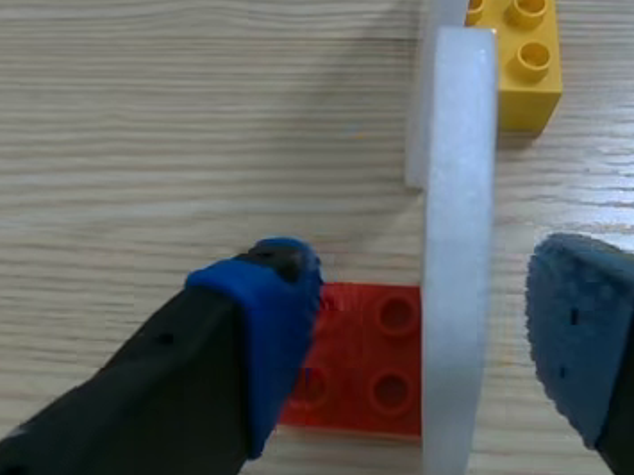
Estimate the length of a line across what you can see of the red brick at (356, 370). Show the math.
Actual span: about 3.3 cm
Opposite edges: (350, 431), (365, 284)
Apparent span = sqrt((365 - 350)^2 + (431 - 284)^2) = 148 px
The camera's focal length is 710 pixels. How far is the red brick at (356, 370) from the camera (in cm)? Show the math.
Distance = focal length * actual span / apparent span = 710 * 3.3 / 148 = 15.8 cm
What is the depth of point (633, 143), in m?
0.197
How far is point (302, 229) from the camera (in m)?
0.191
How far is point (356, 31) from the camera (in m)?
0.213
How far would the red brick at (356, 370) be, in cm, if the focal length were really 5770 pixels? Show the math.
Distance = focal length * actual span / apparent span = 5770 * 3.3 / 148 = 128.7 cm
